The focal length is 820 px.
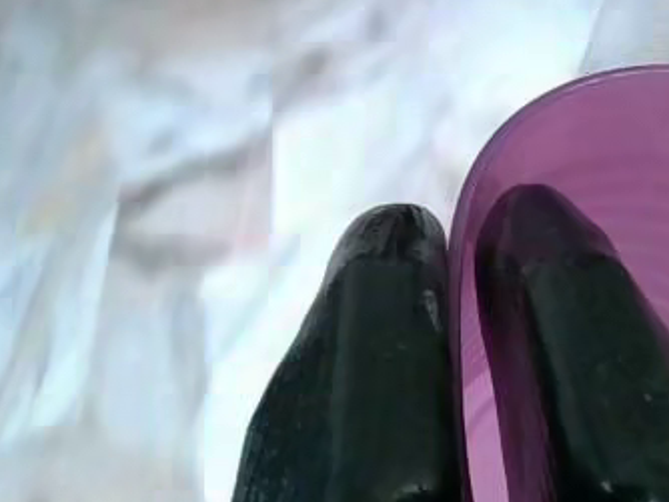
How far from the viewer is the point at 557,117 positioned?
4.13 inches

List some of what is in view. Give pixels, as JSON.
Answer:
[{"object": "floor", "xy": [59, 191]}]

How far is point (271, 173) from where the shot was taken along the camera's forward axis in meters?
1.13

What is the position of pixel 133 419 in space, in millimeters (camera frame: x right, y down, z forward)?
(-231, 192, 987)

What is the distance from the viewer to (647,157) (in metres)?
0.12

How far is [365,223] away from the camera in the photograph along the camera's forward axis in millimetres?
85

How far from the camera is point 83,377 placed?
1062mm

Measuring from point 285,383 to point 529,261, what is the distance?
0.083 feet

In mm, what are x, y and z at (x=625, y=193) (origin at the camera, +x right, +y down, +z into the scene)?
(43, -8, 117)

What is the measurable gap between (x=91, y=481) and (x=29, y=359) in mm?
238

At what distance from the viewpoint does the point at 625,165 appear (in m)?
0.12

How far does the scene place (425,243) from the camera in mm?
79

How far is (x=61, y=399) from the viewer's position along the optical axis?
3.480 ft

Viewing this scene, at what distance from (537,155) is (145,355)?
97.7 centimetres
